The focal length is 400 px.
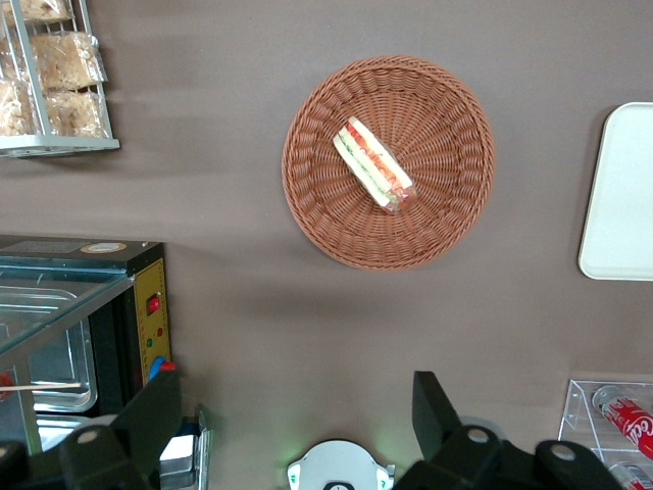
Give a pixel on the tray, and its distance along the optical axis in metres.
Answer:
[621,195], 0.599 metres

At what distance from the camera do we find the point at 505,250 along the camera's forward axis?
629 millimetres

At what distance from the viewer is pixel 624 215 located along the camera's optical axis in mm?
607

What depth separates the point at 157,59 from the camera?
57.5 cm

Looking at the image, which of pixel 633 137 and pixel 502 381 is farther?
pixel 502 381

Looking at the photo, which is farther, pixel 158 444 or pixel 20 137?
pixel 20 137

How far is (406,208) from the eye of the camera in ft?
1.985

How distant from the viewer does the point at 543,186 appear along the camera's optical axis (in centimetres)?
60.2

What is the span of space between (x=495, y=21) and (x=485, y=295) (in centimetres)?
40.6

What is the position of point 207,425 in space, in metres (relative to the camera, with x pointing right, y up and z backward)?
(-0.225, -0.324, -0.730)

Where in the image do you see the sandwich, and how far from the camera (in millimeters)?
[374, 164], 508 millimeters

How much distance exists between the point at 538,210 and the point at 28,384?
0.686 m

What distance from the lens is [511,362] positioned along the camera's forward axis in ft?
2.225

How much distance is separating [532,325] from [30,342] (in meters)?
0.684

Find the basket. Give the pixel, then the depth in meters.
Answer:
(449, 204), 0.594 meters

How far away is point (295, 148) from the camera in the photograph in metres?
0.551

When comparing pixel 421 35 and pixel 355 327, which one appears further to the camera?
pixel 355 327

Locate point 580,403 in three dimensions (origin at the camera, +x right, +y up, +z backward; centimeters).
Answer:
(44.1, -27.0, -69.2)

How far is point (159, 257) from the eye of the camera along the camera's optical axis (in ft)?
2.056

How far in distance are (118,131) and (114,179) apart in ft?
0.244
